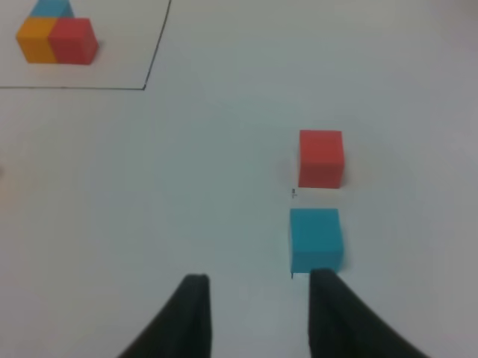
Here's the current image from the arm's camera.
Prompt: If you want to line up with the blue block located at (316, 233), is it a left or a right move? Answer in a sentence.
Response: The lateral correction needed for the blue block located at (316, 233) is to the right.

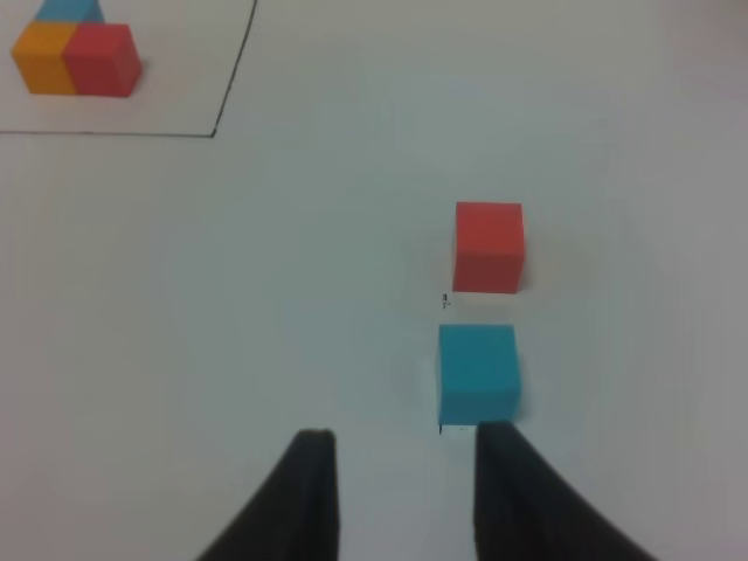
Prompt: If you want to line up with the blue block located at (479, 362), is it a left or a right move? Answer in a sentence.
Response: The lateral correction needed for the blue block located at (479, 362) is to the right.

